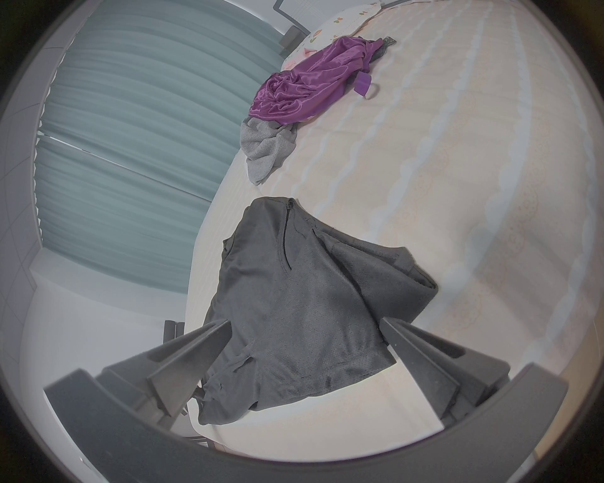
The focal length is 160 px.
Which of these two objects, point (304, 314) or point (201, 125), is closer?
point (304, 314)

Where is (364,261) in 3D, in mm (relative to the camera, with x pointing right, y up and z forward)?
(50, -16, 125)

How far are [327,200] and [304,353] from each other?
169mm

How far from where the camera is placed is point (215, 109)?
3.385 ft

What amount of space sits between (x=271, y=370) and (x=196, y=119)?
168.7 cm

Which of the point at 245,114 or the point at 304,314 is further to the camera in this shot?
the point at 245,114

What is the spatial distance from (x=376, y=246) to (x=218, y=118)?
1.62 meters

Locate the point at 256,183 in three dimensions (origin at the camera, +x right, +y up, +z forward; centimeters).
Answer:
(-11.7, 14.9, 39.9)

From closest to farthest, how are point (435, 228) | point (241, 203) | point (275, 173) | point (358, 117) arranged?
1. point (435, 228)
2. point (358, 117)
3. point (275, 173)
4. point (241, 203)

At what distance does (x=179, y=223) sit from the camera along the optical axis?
152.1 centimetres

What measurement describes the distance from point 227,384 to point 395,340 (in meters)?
0.32

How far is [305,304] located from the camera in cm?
15.6

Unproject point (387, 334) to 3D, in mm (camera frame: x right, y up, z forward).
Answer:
(49, -53, 80)

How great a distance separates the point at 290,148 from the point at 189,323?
0.89 m

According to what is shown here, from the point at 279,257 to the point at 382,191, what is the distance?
0.497ft

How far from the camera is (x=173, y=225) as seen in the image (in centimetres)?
150.5

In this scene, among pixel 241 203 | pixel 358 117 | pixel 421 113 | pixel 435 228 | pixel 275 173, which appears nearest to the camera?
pixel 435 228

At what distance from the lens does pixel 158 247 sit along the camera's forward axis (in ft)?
5.17

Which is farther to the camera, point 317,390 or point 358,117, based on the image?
point 358,117

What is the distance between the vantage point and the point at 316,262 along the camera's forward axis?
0.16 metres

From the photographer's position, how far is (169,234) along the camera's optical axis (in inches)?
60.72

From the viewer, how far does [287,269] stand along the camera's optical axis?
0.20 m

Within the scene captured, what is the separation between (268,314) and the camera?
8.31 inches
